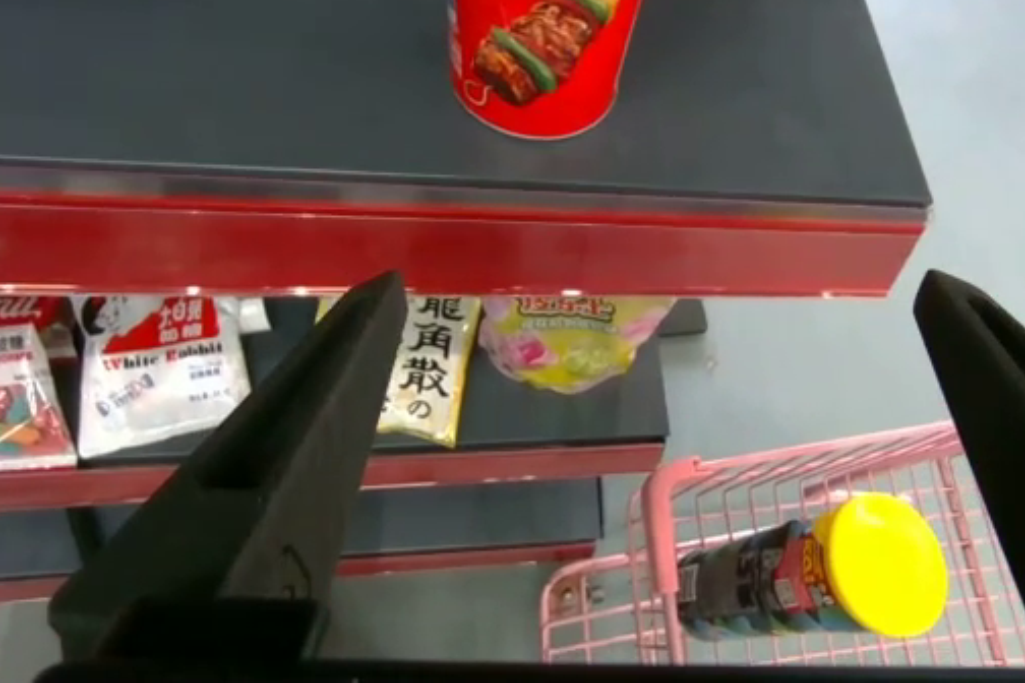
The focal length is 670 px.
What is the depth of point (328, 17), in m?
0.258
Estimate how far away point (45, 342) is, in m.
0.559
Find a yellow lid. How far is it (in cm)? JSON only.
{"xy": [885, 564], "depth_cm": 32.8}
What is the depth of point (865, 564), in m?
0.327
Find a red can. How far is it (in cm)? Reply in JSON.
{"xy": [541, 3], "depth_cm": 19.1}
